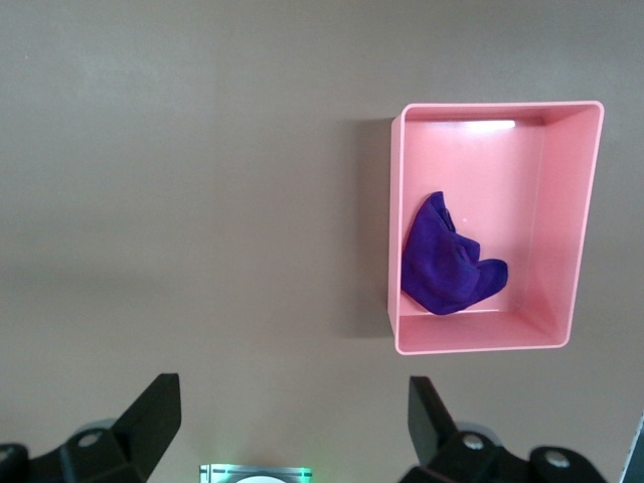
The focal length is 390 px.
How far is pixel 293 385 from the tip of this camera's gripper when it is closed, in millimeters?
511

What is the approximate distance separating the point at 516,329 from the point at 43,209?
71.1 centimetres

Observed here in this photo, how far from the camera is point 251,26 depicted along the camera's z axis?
0.507m

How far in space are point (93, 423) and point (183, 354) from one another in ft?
0.675

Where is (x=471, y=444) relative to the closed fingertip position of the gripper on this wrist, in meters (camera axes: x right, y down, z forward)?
(0.050, -0.006, -0.061)

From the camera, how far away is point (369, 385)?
64.7 cm

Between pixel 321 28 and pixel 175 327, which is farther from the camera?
pixel 175 327

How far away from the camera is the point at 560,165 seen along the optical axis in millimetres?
524

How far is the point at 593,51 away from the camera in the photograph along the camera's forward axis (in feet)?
1.736

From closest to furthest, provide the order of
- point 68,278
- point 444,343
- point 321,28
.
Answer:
point 321,28
point 444,343
point 68,278

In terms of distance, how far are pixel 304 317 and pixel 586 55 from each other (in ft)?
1.797

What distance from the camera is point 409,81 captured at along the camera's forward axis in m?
0.531

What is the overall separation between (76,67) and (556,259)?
70.2 centimetres

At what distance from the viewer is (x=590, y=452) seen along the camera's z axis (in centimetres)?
69.7

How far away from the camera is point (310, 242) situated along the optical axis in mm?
583

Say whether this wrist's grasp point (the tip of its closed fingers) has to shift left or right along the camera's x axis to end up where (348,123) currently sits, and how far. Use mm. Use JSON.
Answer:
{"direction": "right", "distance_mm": 44}

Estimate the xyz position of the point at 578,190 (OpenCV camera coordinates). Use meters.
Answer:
(0.325, -0.067, 0.495)

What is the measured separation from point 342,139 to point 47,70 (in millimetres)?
402

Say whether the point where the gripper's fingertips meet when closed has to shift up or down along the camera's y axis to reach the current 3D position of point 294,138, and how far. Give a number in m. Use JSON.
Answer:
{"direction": "up", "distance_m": 0.206}

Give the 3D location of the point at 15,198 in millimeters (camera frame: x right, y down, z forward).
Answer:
(-441, -63, 550)

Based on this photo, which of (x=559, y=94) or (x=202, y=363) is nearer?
(x=559, y=94)

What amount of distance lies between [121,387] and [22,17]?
1.789 feet

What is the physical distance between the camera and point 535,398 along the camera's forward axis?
0.665 m

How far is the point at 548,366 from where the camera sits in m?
0.651

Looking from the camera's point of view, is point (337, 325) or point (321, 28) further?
point (337, 325)

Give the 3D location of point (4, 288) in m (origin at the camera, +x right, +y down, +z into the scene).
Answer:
(-0.483, 0.068, 0.582)

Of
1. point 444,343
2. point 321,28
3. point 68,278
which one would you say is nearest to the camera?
point 321,28
